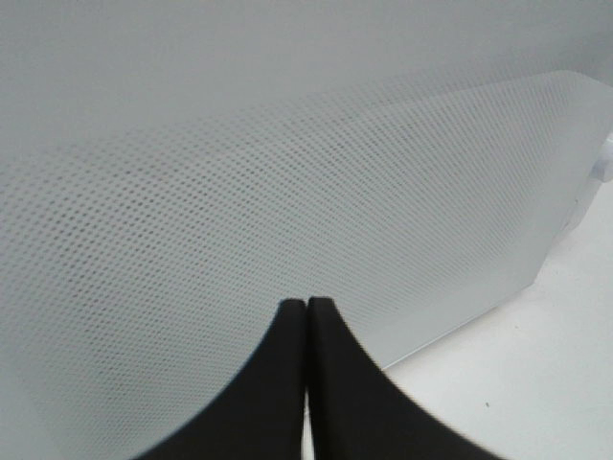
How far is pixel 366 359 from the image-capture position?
0.287ft

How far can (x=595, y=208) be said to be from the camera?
0.456m

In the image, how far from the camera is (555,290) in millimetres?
369

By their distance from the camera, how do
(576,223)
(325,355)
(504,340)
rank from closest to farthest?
(325,355)
(504,340)
(576,223)

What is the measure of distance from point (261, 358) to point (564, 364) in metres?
0.299

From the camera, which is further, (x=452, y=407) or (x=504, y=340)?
(x=504, y=340)

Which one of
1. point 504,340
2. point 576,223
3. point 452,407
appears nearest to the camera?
point 452,407

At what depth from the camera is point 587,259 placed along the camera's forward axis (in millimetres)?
402

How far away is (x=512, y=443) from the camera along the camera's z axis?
0.268m

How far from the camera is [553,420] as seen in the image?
281 millimetres

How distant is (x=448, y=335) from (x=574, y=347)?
0.285 feet

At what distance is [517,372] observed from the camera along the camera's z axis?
30.6 centimetres

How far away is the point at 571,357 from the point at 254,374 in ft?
1.018

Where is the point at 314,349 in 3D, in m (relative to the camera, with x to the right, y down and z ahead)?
(0.002, 0.028, 0.093)

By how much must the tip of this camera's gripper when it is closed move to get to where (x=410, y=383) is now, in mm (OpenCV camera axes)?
(65, 76, 173)

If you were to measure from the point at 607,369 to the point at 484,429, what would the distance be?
10.7cm

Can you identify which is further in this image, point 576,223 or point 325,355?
point 576,223

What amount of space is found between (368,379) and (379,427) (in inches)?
0.59

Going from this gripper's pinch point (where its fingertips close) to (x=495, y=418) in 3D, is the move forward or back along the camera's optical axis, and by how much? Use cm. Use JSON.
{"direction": "forward", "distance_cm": 15.8}

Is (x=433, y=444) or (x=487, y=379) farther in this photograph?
(x=487, y=379)

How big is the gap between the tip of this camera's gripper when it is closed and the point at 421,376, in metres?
0.205

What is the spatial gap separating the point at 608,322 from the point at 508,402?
0.393 ft

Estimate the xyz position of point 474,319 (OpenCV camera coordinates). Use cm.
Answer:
(12.1, 7.9, 33.8)

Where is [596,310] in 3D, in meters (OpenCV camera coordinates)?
(0.218, 0.075, 0.357)

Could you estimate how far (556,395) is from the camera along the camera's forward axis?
0.295 m

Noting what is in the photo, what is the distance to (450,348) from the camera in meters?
0.315
